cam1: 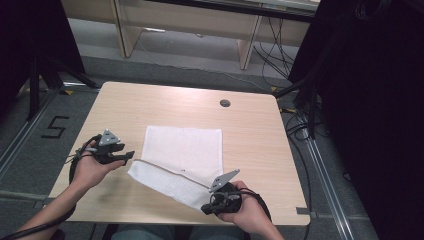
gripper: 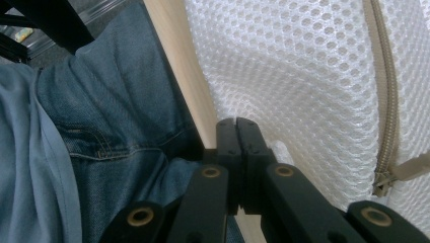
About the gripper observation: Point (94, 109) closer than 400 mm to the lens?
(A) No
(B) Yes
B
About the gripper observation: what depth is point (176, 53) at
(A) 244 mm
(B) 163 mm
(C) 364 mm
B
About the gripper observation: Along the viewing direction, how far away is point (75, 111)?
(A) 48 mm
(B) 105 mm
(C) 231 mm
C
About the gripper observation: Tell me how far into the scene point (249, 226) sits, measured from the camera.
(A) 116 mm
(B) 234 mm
A
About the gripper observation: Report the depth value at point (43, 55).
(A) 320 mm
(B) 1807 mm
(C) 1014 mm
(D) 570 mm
C
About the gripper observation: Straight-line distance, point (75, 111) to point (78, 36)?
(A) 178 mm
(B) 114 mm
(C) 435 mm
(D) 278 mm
D
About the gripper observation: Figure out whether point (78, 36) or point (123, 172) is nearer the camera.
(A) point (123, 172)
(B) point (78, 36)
A
